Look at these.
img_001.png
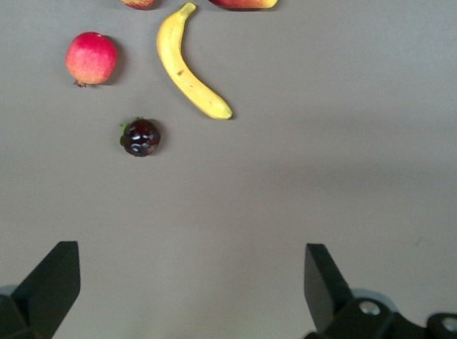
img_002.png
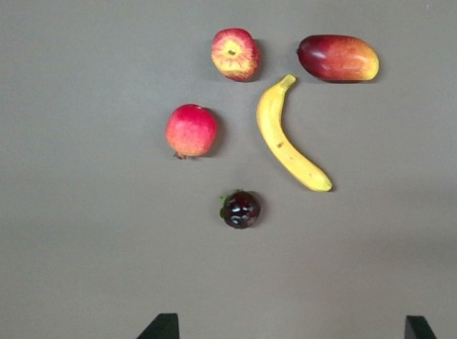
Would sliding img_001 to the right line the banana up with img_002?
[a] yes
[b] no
a
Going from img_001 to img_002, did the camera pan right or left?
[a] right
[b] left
b
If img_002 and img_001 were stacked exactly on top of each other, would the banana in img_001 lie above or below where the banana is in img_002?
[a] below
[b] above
b
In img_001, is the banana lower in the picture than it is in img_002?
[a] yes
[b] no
b
